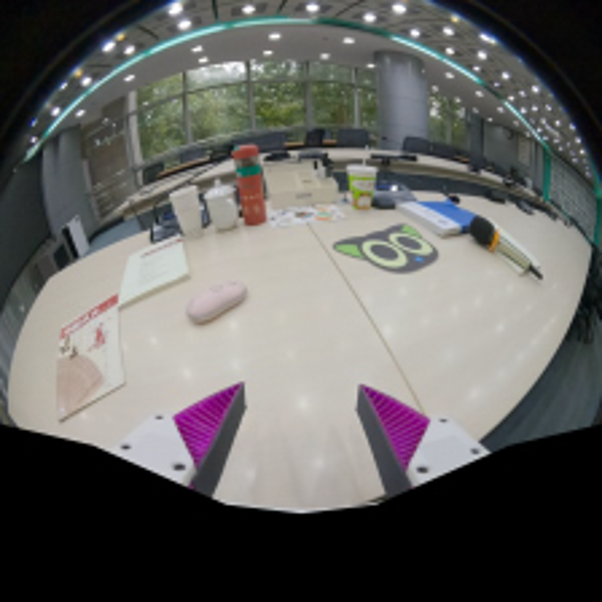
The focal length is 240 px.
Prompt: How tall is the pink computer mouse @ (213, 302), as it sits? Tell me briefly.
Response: I'd say 2.9 centimetres.

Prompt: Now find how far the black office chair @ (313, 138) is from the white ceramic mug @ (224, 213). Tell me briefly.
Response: 270.9 centimetres or so.

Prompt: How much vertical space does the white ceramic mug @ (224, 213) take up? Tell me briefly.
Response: Its top is 11.8 centimetres up.

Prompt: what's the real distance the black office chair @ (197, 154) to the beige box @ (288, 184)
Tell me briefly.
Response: roughly 411.5 centimetres

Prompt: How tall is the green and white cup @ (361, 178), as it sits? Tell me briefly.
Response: I'd say 13.4 centimetres.

